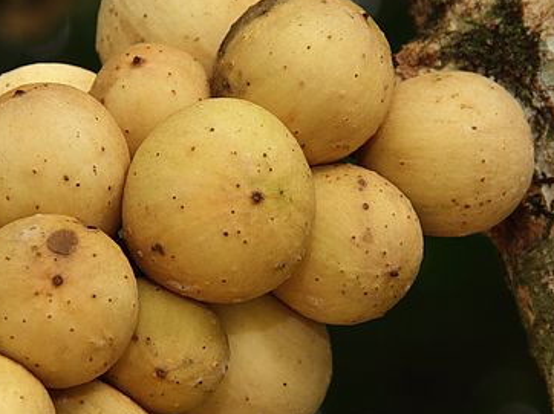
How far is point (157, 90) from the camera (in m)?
2.182
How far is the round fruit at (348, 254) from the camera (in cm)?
215.8
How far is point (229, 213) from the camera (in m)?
2.035
